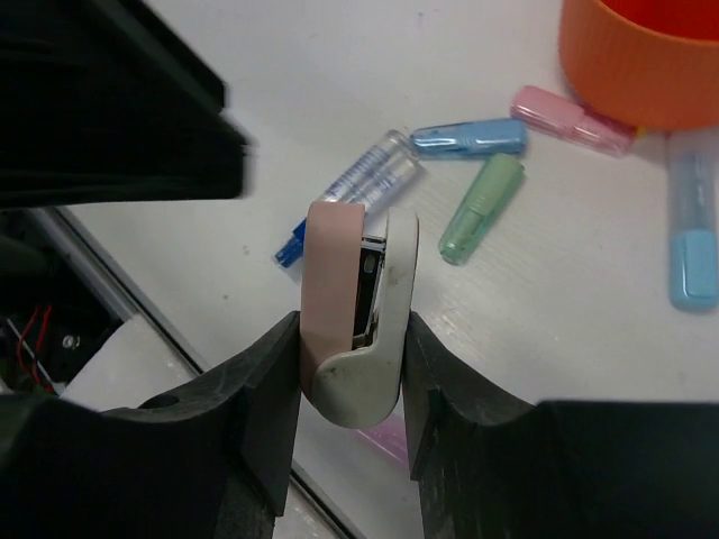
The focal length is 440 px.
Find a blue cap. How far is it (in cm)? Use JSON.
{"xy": [485, 137], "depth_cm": 31.4}
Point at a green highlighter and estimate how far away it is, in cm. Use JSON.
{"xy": [498, 180], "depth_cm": 30.2}
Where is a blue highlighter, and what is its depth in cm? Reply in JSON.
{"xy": [690, 148], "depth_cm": 27.7}
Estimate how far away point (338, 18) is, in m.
0.40
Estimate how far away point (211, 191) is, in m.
0.09
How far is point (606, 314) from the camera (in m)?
0.27
